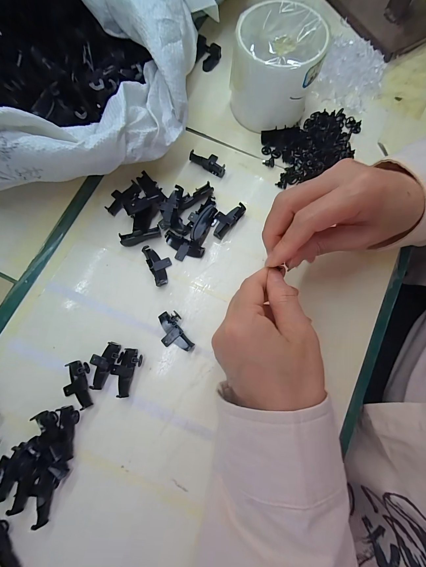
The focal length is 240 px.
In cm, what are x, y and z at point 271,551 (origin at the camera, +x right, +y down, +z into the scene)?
(3.1, 14.3, 13.0)

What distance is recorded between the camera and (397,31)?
1.010 ft

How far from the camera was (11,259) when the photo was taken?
0.253m

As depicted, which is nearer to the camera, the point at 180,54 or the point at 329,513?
the point at 329,513

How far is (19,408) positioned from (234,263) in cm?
23.8

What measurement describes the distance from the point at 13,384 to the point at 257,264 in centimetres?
25.6

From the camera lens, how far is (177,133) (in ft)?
0.778

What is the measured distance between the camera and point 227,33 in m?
0.322

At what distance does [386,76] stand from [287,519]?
45.2 cm

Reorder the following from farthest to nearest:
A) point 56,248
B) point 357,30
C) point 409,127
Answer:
point 357,30 → point 409,127 → point 56,248

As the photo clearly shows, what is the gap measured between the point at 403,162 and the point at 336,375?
0.611 ft

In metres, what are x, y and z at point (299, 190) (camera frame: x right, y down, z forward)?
(0.060, -0.065, 0.170)

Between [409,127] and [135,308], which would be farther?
[409,127]

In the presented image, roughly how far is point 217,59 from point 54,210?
0.887ft

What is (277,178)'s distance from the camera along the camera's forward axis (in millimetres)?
271

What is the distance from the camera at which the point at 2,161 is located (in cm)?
18.8

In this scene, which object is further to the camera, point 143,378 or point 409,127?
point 409,127

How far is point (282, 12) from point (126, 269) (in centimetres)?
28.8

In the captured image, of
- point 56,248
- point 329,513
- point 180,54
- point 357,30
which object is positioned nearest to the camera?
point 329,513

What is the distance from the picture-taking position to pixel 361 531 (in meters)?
0.204

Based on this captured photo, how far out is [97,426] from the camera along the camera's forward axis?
21.5 centimetres

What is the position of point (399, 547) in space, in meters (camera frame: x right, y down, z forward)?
(0.134, 0.190, 0.175)

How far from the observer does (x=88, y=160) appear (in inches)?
8.05
